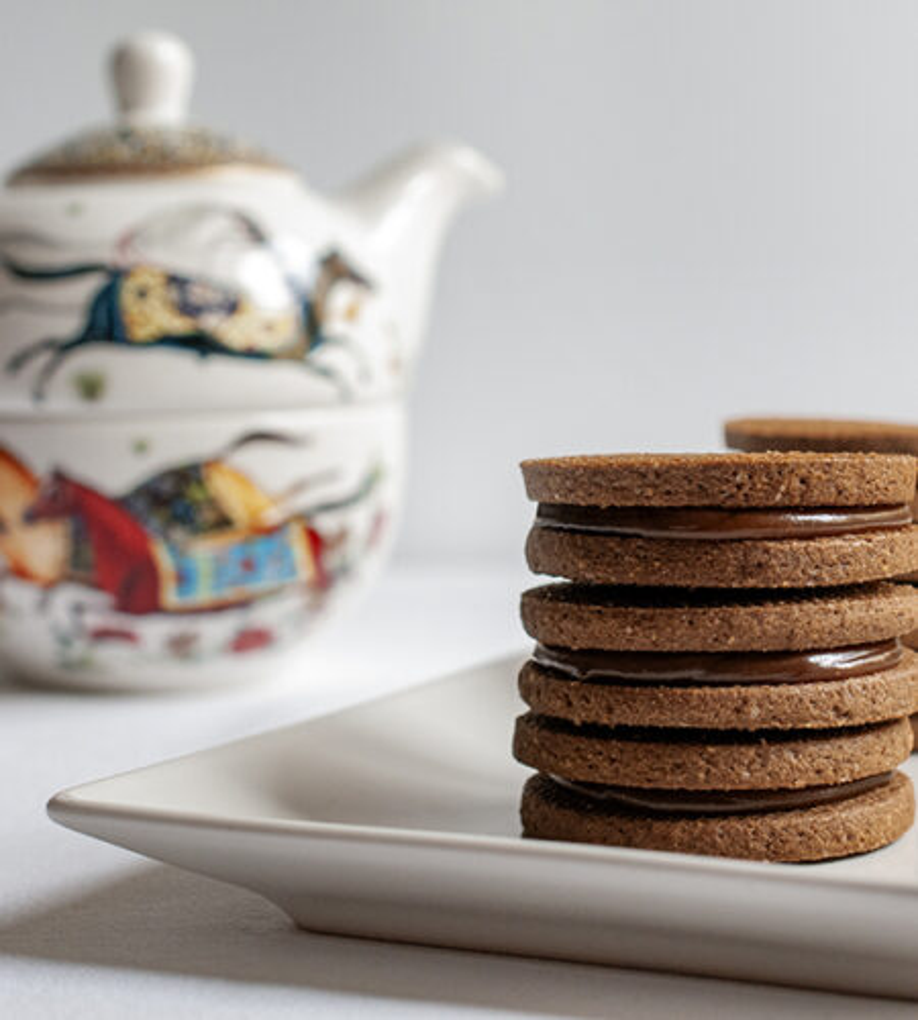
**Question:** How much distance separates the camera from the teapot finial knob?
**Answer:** 70.1 centimeters

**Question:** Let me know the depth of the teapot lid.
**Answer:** 69.6 centimeters

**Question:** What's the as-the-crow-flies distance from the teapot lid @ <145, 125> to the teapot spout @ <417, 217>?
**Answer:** 7.5 centimeters

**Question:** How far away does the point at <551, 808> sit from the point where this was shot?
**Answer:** 49.1 centimeters

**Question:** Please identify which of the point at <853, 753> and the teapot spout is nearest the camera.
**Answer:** the point at <853, 753>

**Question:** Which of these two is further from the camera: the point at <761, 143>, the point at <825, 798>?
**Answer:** the point at <761, 143>

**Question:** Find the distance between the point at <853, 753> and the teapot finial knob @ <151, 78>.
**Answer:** 30.7 centimeters

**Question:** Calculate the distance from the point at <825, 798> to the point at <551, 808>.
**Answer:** 4.9 centimeters

